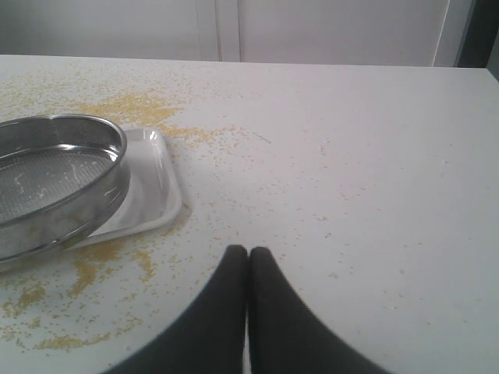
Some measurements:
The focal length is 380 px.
jaw tip to the white tray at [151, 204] distance: 290 mm
